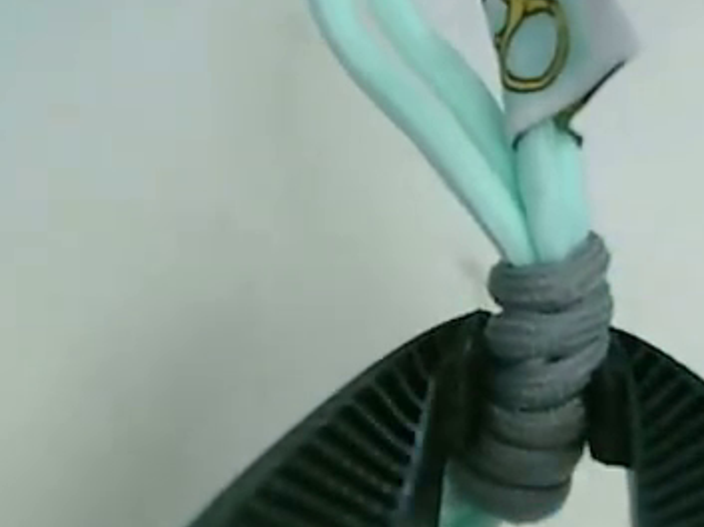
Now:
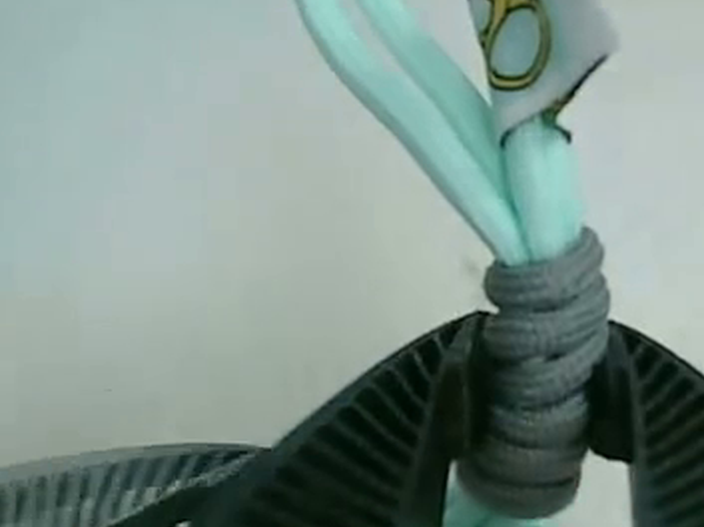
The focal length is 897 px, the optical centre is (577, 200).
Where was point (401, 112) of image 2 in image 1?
moved
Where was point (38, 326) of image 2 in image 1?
out of view
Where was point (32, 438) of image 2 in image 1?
out of view
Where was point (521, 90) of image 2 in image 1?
moved
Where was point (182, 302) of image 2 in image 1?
out of view
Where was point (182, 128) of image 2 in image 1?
out of view
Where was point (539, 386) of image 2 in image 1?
moved
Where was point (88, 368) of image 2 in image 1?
out of view
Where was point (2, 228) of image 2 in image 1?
out of view
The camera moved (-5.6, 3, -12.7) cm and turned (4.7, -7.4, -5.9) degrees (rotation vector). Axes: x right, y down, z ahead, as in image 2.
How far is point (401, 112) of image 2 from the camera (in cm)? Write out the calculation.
Same point in image 1: it moved, so can't triangulate
Depth ≈ 12.9 cm
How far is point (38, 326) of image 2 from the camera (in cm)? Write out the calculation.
Same point in image 1: out of view, so can't triangulate
Depth ≈ 39.4 cm
